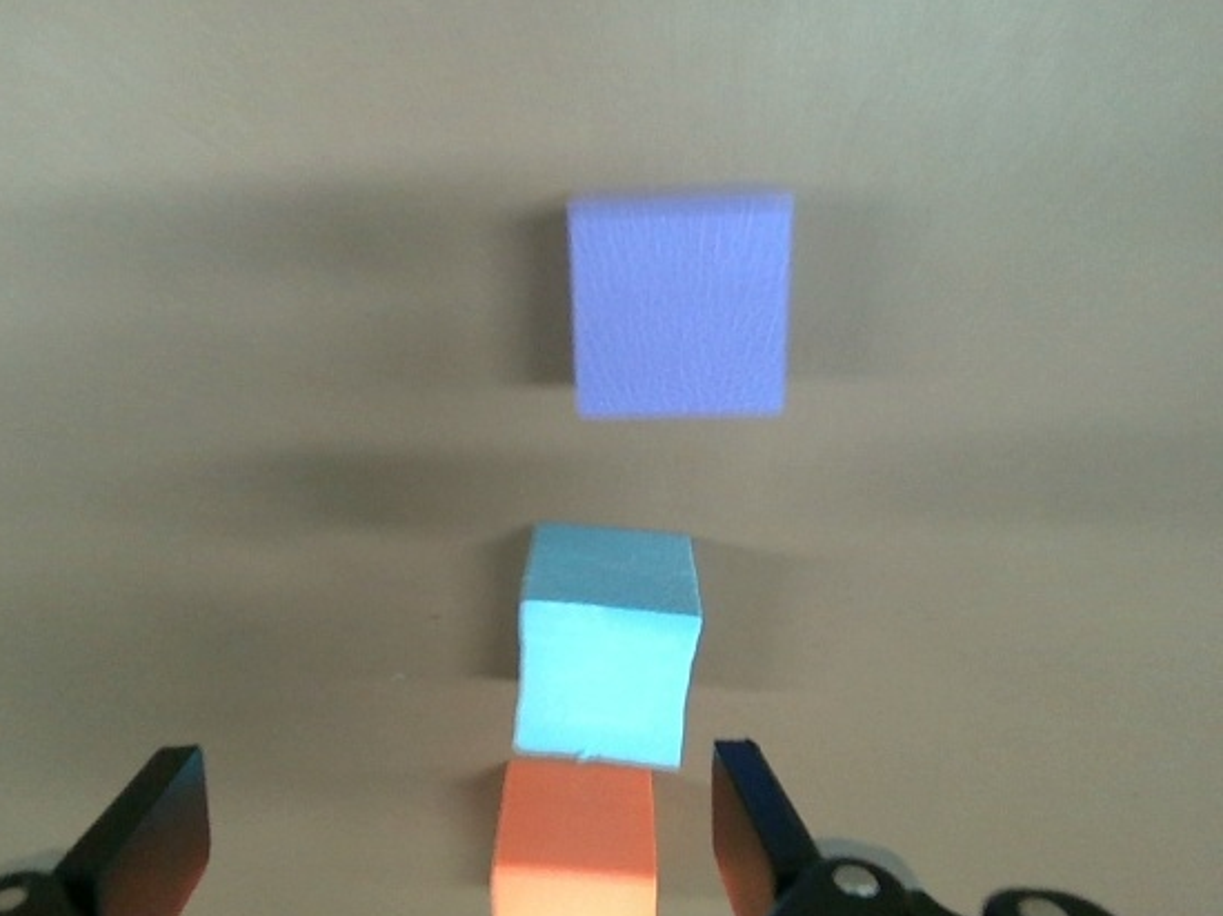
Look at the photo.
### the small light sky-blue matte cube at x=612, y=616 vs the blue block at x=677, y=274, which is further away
Probably the small light sky-blue matte cube.

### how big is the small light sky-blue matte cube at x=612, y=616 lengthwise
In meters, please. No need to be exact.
I make the small light sky-blue matte cube at x=612, y=616 about 0.08 meters.

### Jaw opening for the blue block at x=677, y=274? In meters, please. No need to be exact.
I'd estimate 0.06 meters.

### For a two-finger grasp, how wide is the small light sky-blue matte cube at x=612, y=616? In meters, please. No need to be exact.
Looks like 0.05 meters.

